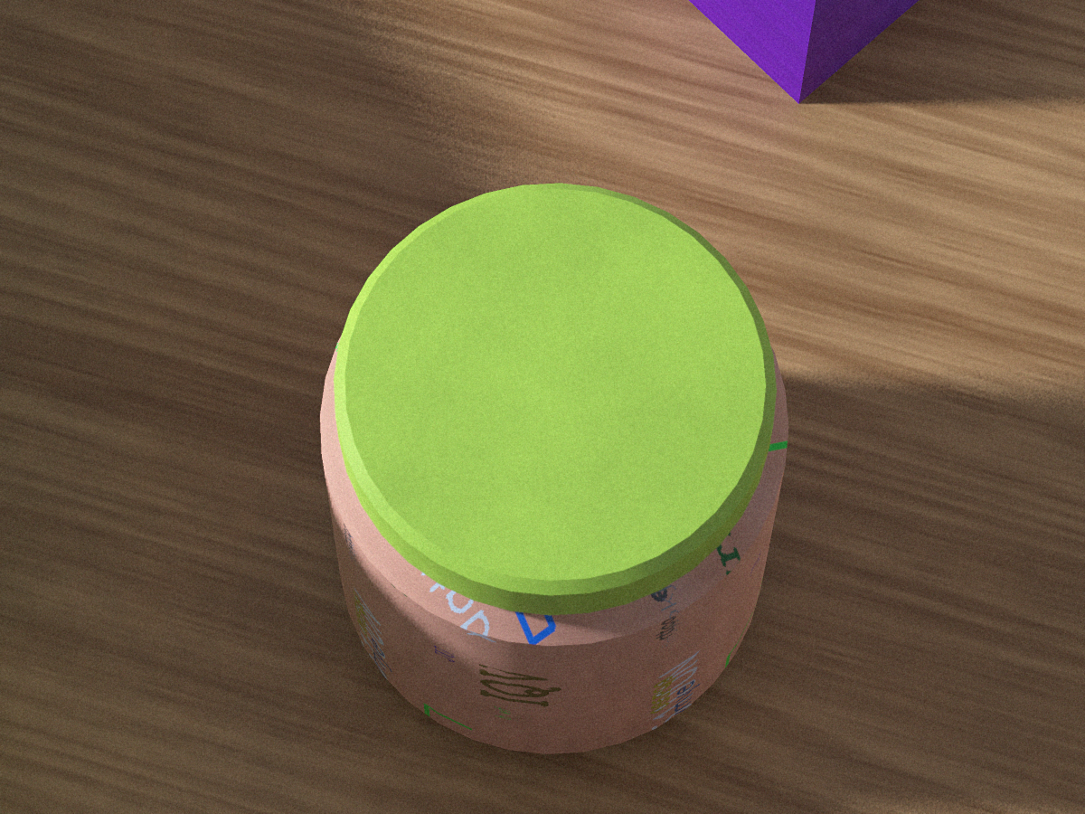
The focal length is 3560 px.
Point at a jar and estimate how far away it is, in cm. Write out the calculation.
Position in the image: (553, 466)
Edges: (326, 481), (786, 454)
Size in pixels = √((786 - 326)² + (481 - 454)²) = 461 px
Actual size ≈ 8.2 cm
Depth = focal length · actual size / size in pixels = 3560 · 8.2 / 461 = 63.3 cm
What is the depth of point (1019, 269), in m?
0.73
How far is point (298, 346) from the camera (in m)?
0.72
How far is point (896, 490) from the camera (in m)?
0.71
